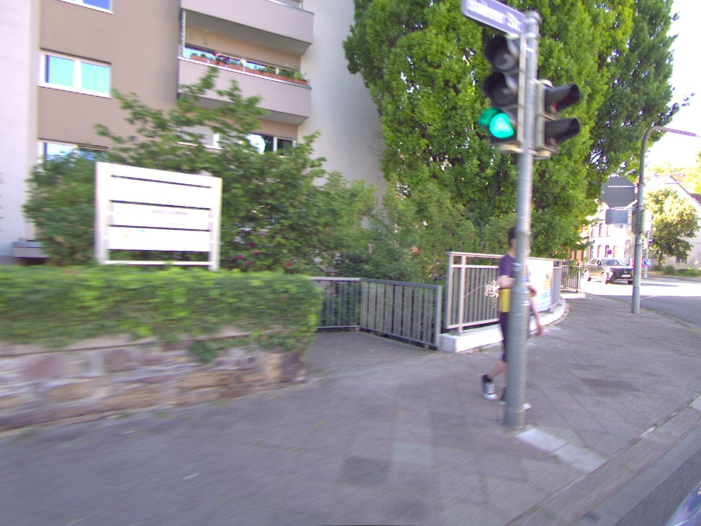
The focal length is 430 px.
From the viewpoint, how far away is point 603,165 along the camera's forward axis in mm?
14386

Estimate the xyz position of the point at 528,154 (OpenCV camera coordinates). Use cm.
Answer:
(148, -87, 354)

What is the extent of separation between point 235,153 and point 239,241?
1512 mm

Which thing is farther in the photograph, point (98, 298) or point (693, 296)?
point (693, 296)

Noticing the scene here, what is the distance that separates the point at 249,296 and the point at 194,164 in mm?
2972

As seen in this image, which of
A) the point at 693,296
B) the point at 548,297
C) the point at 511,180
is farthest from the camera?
the point at 693,296

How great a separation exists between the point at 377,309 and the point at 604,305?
8.90m

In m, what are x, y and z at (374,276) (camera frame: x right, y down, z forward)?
(0.41, 0.22, 7.25)

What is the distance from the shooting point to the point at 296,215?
7528 mm

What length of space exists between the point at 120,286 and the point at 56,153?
16.7 feet

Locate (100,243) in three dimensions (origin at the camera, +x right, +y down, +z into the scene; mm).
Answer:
(-2302, -178, 4127)

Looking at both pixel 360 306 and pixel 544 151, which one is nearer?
pixel 544 151

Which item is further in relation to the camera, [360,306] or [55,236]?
[360,306]

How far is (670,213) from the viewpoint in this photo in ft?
151

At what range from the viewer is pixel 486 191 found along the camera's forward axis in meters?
12.0

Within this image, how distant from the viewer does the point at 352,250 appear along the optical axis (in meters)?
8.40

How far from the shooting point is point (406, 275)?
26.1 ft

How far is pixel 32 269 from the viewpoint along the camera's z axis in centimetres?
345

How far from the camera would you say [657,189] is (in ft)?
159

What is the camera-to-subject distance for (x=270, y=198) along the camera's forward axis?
270 inches

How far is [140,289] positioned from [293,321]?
4462mm

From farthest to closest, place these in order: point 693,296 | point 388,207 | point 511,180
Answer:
point 693,296 > point 511,180 > point 388,207

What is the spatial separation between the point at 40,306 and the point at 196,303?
106 cm
